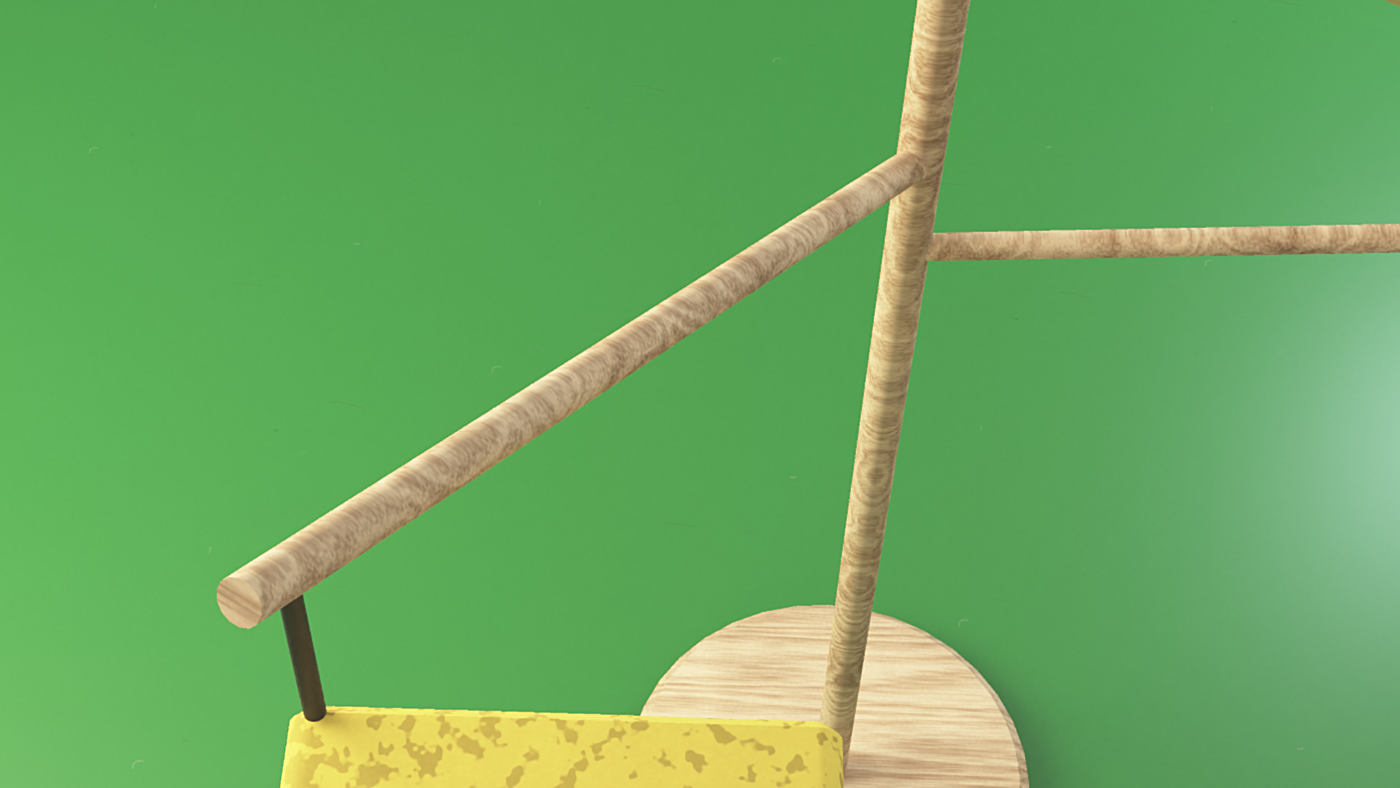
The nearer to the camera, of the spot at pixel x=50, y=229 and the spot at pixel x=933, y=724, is the spot at pixel x=933, y=724.
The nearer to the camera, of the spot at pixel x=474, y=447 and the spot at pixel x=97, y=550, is the spot at pixel x=474, y=447.
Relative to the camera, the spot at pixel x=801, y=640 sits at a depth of 26.1 inches.
